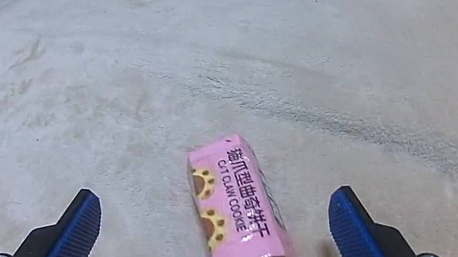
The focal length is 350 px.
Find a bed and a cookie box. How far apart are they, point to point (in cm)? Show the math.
Bed: at (330, 12), depth: about 26.0 cm
Cookie box: at (242, 222), depth: about 11.7 cm
Offset across the image: about 14.2 cm
Depth offset = 26.0 - 11.7 = 14.3 cm
Total distance = sqrt(offset across the image^2 + depth offset^2) = sqrt(14.2^2 + 14.3^2) = 20.2 cm
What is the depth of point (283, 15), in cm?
26.6
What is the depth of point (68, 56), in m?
0.27
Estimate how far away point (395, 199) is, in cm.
14.2
